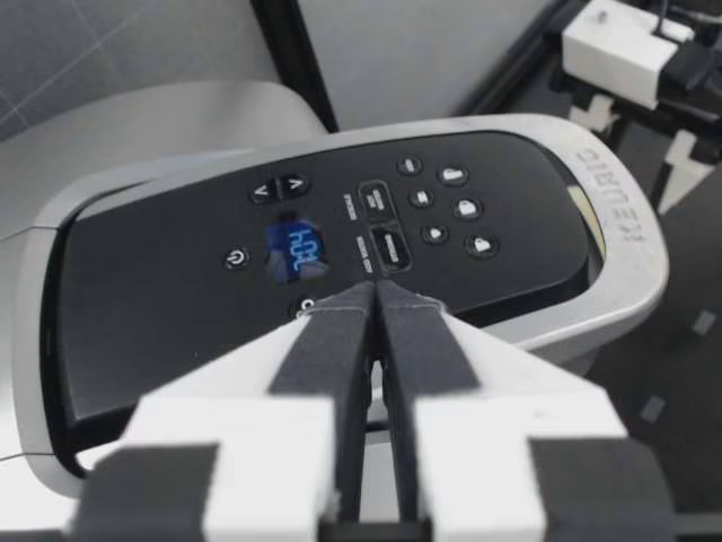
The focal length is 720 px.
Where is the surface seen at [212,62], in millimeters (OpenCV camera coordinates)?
(-98, -117, 411)

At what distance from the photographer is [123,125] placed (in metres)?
0.296

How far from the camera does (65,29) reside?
1.094 ft

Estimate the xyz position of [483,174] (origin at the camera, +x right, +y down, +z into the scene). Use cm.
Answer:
(3.4, -3.2, 24.9)

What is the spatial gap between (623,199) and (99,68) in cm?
26.0

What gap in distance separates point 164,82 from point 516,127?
0.215 m

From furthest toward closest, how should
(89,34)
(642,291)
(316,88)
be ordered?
1. (316,88)
2. (89,34)
3. (642,291)

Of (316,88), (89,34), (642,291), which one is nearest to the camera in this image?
(642,291)

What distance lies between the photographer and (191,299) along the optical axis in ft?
0.751

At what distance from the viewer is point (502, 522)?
0.174 ft

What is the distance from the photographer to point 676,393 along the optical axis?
49.8cm

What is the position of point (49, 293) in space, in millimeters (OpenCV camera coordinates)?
(-114, 9, 244)

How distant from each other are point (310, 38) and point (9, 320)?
0.886ft

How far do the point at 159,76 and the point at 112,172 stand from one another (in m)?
0.132

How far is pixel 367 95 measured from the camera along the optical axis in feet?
1.707

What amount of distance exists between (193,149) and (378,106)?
0.280m

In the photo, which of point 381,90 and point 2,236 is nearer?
point 2,236

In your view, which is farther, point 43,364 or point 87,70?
point 87,70

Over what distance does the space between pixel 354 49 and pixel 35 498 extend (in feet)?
1.197

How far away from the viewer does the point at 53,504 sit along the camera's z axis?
20.0cm

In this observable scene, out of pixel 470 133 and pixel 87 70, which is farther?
pixel 87 70

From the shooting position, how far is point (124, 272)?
0.785 ft

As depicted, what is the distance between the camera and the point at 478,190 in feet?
0.803
